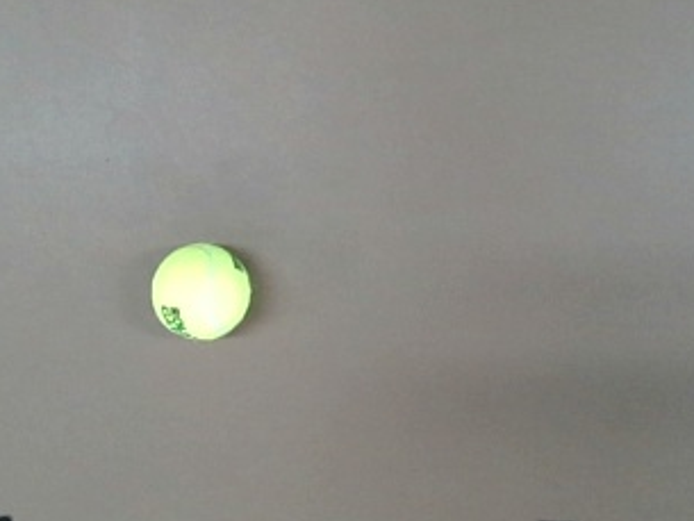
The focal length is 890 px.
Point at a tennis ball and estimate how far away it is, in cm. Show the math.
Position in the image: (199, 287)
Opposite edges: (153, 292), (249, 292)
Span in the image = 249 - 153 = 96 px
Real span ≈ 6.4 cm
Distance from the camera = focal length × real span / span in the image = 890 × 6.4 / 96 = 59.3 cm
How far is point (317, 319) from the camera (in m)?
0.65
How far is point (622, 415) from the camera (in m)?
0.65
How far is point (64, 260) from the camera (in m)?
0.65
